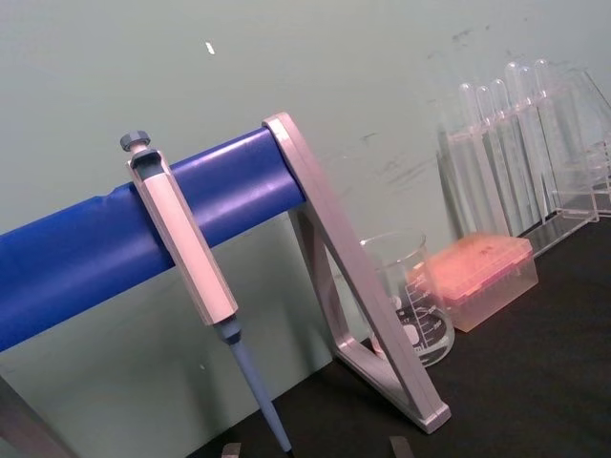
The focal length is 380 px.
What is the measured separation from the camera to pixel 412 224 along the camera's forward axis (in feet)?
1.642

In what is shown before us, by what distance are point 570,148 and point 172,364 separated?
597mm

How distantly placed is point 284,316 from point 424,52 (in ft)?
1.244

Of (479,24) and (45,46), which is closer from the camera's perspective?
(45,46)

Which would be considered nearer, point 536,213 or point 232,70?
point 232,70

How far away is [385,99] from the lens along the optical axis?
1.554 ft

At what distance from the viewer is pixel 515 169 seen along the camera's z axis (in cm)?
53.1

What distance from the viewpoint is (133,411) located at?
37.7 centimetres

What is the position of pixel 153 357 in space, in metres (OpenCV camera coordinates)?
(-0.154, 0.134, 0.373)

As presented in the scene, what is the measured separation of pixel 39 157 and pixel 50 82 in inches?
2.74

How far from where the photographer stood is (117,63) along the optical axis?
1.174ft

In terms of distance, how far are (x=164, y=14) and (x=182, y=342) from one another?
327mm

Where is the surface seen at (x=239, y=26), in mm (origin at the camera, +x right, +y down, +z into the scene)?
(-72, -209, 395)

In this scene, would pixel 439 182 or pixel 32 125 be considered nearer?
pixel 32 125

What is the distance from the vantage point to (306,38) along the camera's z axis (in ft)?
1.399

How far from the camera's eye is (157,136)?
0.374 m

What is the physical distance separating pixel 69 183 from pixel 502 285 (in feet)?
1.487

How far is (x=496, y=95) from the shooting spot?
0.520 m

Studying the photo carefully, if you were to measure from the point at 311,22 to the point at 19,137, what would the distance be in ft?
1.042

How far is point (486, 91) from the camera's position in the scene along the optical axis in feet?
1.694

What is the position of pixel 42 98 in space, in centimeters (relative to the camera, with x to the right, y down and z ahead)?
(-23.9, -11.2, 33.6)
